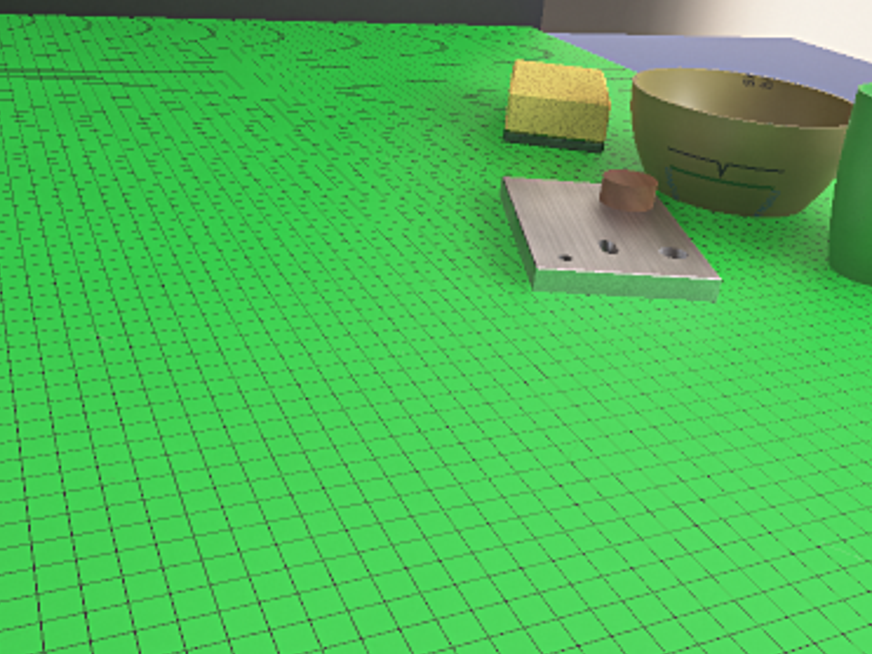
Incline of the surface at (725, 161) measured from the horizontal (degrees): 74
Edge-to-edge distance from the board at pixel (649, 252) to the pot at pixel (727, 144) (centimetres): 1.6
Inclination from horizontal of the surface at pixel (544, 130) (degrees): 89
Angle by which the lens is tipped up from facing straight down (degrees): 63
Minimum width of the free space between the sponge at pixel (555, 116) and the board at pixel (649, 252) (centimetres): 8.8
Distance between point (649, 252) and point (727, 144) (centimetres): 9.6
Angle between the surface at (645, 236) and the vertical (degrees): 90
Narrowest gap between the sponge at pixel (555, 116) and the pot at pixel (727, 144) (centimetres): 2.0
